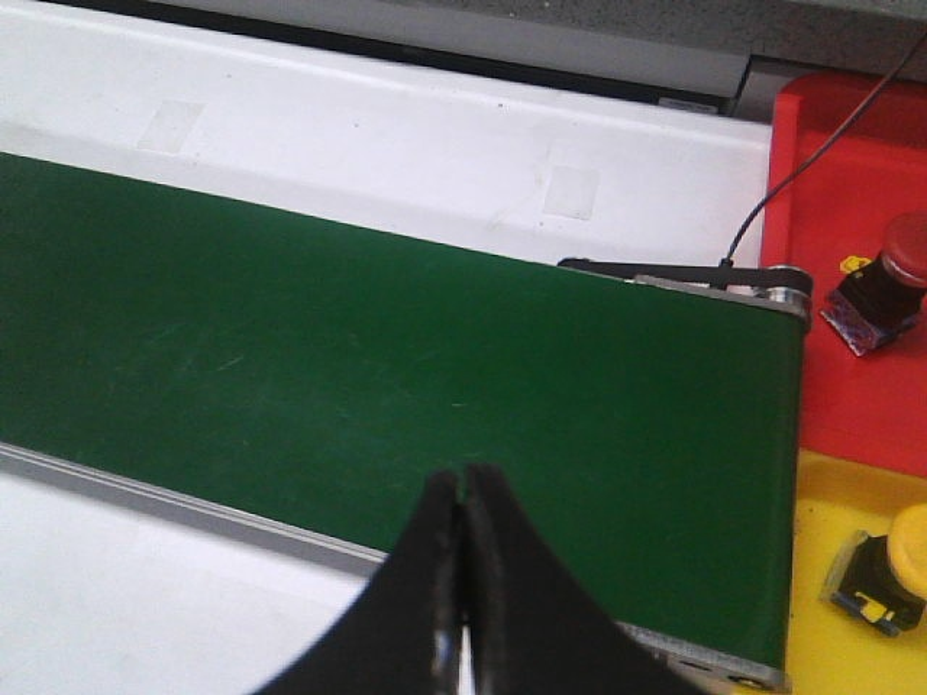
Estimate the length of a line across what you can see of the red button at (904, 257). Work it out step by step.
Physical size ~ 3.3 cm
Endpoints: (904, 215), (904, 283)
Size in the image = 283 - 215 = 68 px
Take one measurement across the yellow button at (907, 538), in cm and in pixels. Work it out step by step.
Physical size ~ 2.9 cm
Endpoints: (907, 508), (907, 590)
Size in the image = 590 - 508 = 82 px
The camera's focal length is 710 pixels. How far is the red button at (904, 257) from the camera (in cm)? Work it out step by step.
Depth = focal length * physical size / size in the image = 710 * 3.3 / 68 = 34.5 cm
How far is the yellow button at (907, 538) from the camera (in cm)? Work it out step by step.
Depth = focal length * physical size / size in the image = 710 * 2.9 / 82 = 25.1 cm
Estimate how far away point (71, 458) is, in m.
0.298
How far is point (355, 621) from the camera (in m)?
0.072
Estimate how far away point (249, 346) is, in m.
0.323
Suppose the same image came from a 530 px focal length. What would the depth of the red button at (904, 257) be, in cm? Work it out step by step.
Depth = focal length * physical size / size in the image = 530 * 3.3 / 68 = 25.7 cm
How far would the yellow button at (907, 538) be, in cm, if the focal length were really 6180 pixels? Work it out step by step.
Depth = focal length * physical size / size in the image = 6180 * 2.9 / 82 = 218.6 cm
